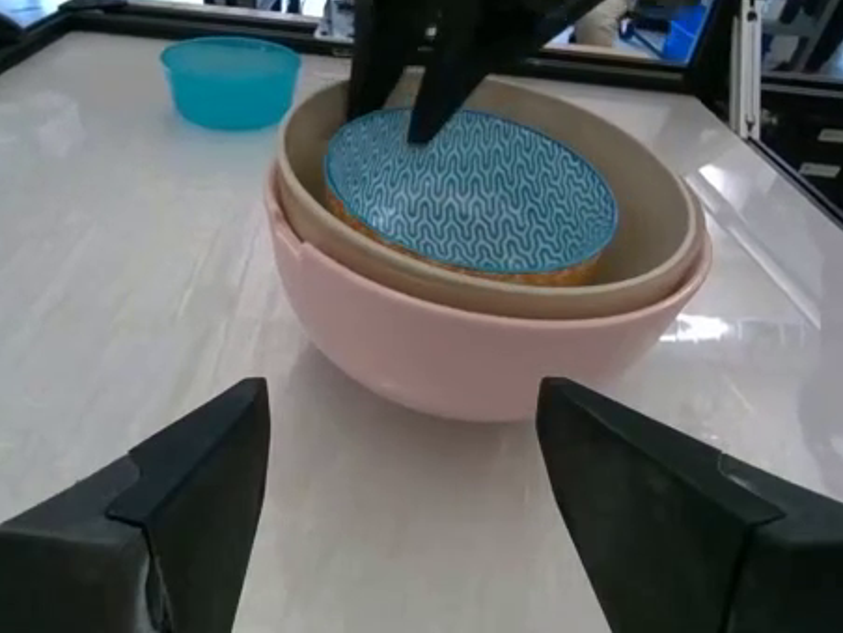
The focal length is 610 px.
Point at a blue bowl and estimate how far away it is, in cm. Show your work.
Pixel: (234, 73)
Edges: (170, 84), (293, 84)
Apparent size = 293 − 170 = 123 px
Real size ≈ 10.2 cm
Depth = focal length × real size ÷ apparent size = 610 × 10.2 ÷ 123 = 50.6 cm
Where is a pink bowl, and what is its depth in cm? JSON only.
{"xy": [448, 361], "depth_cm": 20.6}
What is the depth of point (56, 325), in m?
0.302
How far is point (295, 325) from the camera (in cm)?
32.1
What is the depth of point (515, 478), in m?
0.253
